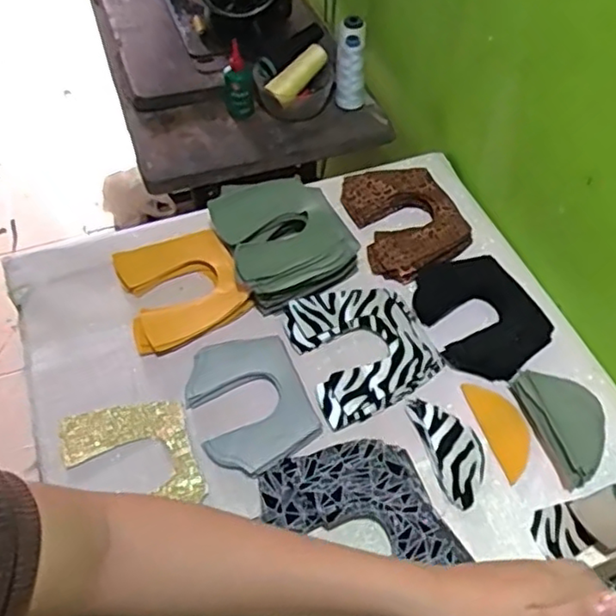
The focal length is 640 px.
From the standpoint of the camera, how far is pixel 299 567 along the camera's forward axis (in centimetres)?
38.1

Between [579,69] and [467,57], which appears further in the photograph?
[467,57]

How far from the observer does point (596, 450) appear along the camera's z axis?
614 mm

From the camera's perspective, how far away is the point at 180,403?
2.243 ft

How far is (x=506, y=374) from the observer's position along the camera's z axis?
0.699 metres

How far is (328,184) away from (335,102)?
0.192 meters

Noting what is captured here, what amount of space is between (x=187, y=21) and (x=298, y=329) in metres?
0.688

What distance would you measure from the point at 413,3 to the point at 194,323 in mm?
588

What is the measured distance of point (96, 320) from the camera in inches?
29.71

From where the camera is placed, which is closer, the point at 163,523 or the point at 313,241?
the point at 163,523

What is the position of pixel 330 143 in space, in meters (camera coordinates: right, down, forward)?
(0.035, -0.252, 0.961)

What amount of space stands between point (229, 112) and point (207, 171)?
124mm

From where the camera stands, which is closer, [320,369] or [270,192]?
[320,369]

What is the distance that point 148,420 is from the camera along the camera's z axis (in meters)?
0.676

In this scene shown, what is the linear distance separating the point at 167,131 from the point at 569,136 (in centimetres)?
58.7

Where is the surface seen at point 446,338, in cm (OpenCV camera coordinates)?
(16.1, 3.5, 73.0)

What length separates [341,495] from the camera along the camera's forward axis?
599 mm

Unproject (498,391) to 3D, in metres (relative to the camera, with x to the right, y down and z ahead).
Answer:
(0.208, 0.090, 0.690)

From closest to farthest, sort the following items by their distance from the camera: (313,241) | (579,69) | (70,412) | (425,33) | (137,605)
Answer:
(137,605), (579,69), (70,412), (313,241), (425,33)

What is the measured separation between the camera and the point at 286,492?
2.002ft

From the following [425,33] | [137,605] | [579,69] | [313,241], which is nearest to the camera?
[137,605]

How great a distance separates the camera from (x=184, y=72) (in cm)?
101.6

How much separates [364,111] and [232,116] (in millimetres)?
210
